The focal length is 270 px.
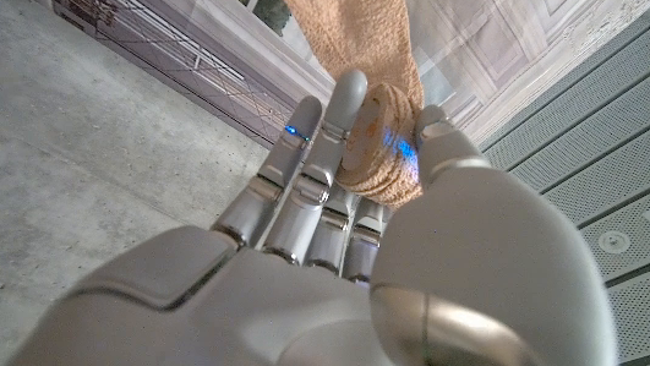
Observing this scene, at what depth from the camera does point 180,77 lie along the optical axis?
0.55 meters

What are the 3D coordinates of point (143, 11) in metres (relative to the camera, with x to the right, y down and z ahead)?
(-0.301, -0.262, 0.490)

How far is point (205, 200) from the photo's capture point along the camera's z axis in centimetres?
58.2

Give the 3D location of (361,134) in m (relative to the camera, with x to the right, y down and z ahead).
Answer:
(0.018, -0.021, 0.129)

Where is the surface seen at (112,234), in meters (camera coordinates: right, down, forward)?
(-0.321, 0.073, 0.422)

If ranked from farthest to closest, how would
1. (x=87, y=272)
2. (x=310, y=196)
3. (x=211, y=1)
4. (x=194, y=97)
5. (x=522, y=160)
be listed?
(x=522, y=160) > (x=194, y=97) > (x=211, y=1) > (x=87, y=272) > (x=310, y=196)

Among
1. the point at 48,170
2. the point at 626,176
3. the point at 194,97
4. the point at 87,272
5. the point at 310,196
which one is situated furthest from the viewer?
the point at 626,176

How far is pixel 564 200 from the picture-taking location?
104.8cm

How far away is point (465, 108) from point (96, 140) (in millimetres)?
683

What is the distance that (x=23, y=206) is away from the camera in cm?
37.3

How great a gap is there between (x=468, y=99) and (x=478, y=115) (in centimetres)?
4.5

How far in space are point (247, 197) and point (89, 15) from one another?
0.58 m

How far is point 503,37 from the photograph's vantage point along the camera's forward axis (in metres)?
0.46

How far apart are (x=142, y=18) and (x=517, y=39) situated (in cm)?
63.5

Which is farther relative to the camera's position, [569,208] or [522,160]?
[522,160]

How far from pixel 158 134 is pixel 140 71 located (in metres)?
0.17

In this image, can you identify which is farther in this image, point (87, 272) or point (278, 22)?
point (278, 22)

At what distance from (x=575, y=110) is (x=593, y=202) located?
0.45 metres

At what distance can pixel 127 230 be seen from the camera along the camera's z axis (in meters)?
0.44

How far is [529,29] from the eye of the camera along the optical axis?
458 millimetres

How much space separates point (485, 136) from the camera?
595mm

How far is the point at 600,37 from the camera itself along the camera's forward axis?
0.48 metres

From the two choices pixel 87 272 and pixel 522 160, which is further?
pixel 522 160
